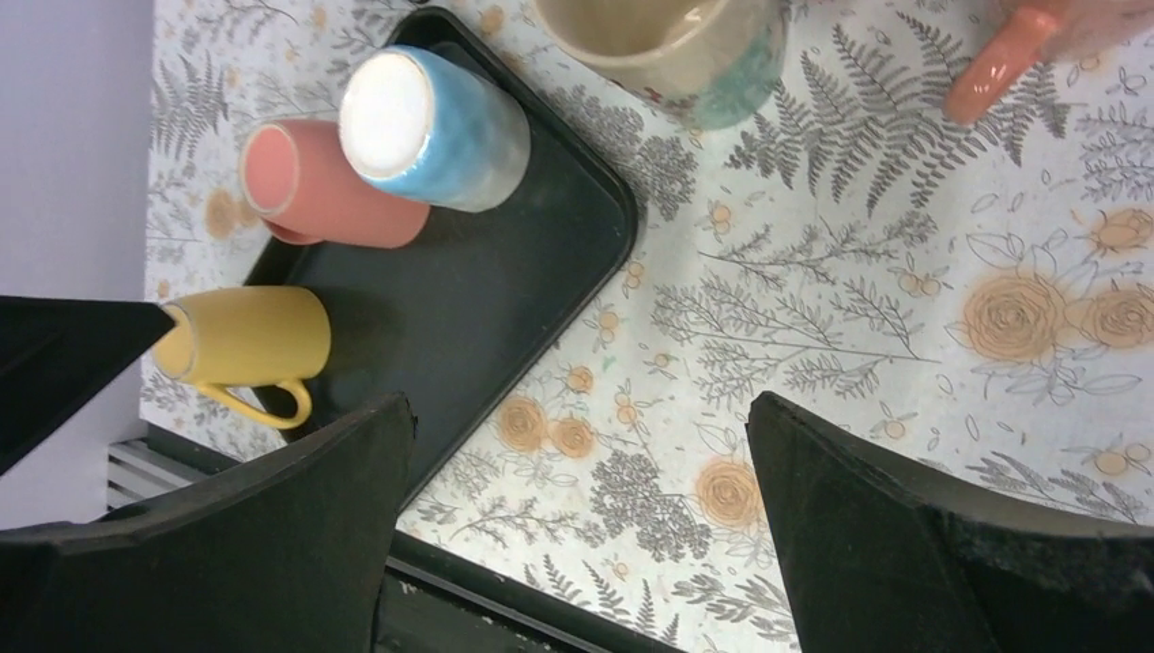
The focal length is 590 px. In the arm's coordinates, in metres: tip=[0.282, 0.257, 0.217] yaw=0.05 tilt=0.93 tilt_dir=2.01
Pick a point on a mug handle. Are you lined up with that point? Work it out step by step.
Mug handle: pixel (1007, 57)
Spot straight below the gripper: (749, 350)
Error right in the image ≈ 0.108 m
Error up in the image ≈ 0.116 m
Image right, in the arm's axes = (cos(yaw), sin(yaw)) = (cos(0.05), sin(0.05)) = (0.999, 0.050)
Image up, in the arm's axes = (-sin(yaw), cos(yaw)) = (-0.050, 0.999)
Move = error right · image right + error up · image up = 0.108 · (0.999, 0.050) + 0.116 · (-0.050, 0.999) = (0.102, 0.121) m
New position = tip + move = (0.282, 0.257) + (0.102, 0.121) = (0.384, 0.378) m
Length of the move = √(0.102² + 0.121²) = 0.158 m
Lined up (within 0.02 m)? 0.158 ≥ 0.02, so no
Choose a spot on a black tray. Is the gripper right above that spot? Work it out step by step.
Black tray: pixel (451, 306)
Spot straight below the gripper: (749, 350)
Error right in the image ≈ -0.212 m
Error up in the image ≈ 0.026 m
Image right, in the arm's axes = (cos(yaw), sin(yaw)) = (cos(0.05), sin(0.05)) = (0.999, 0.050)
Image up, in the arm's axes = (-sin(yaw), cos(yaw)) = (-0.050, 0.999)
Move = error right · image right + error up · image up = -0.212 · (0.999, 0.050) + 0.026 · (-0.050, 0.999) = (-0.213, 0.015) m
New position = tip + move = (0.282, 0.257) + (-0.213, 0.015) = (0.069, 0.272) m
Length of the move = √((-0.213)² + 0.015²) = 0.214 m
Lined up (within 0.02 m)? 0.214 ≥ 0.02, so no
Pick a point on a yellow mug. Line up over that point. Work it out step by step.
Yellow mug: pixel (251, 336)
Spot straight below the gripper: (749, 350)
Error right in the image ≈ -0.342 m
Error up in the image ≈ 0.005 m
Image right, in the arm's axes = (cos(yaw), sin(yaw)) = (cos(0.05), sin(0.05)) = (0.999, 0.050)
Image up, in the arm's axes = (-sin(yaw), cos(yaw)) = (-0.050, 0.999)
Move = error right · image right + error up · image up = -0.342 · (0.999, 0.050) + 0.005 · (-0.050, 0.999) = (-0.342, -0.012) m
New position = tip + move = (0.282, 0.257) + (-0.342, -0.012) = (-0.060, 0.245) m
Length of the move = √((-0.342)² + (-0.012)²) = 0.342 m
Already lined up (within 0.02 m)? 0.342 ≥ 0.02, so no
